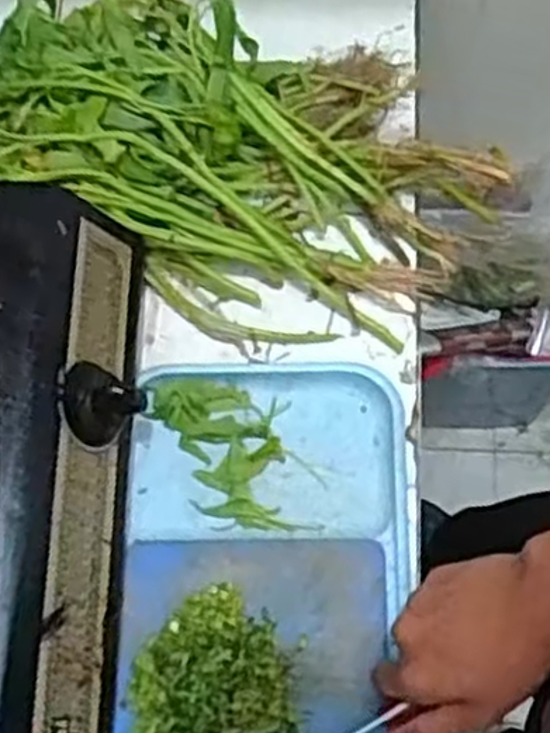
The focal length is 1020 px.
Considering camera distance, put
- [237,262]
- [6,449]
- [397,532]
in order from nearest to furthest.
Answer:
[6,449], [397,532], [237,262]

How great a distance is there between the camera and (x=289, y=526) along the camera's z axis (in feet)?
2.269

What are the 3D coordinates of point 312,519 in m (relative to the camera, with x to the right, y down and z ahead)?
(0.026, 0.105, 0.694)

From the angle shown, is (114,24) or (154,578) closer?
(154,578)

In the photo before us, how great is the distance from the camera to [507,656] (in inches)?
21.81

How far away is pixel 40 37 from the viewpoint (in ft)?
2.495

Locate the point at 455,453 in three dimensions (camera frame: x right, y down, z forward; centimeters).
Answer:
(28.0, 13.5, 156.3)

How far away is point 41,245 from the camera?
2.178 ft

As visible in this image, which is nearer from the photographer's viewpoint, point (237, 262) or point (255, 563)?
point (255, 563)

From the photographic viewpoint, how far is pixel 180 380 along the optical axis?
2.395ft

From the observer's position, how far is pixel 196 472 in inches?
28.04

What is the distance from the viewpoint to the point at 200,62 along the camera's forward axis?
75.8 cm

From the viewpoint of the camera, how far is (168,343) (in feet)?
2.497

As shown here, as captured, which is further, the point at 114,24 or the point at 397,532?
the point at 114,24

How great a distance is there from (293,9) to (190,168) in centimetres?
20.3

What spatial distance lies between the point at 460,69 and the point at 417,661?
711 millimetres

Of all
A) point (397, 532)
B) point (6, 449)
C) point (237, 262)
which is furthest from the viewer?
point (237, 262)

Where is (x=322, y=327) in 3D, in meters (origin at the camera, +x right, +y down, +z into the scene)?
(0.036, -0.030, 0.763)

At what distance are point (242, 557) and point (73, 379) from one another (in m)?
0.157

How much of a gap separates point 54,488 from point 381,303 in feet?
0.916

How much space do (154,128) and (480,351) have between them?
59.8cm

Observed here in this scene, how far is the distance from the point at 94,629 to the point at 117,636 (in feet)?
0.133

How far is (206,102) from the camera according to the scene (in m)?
0.741
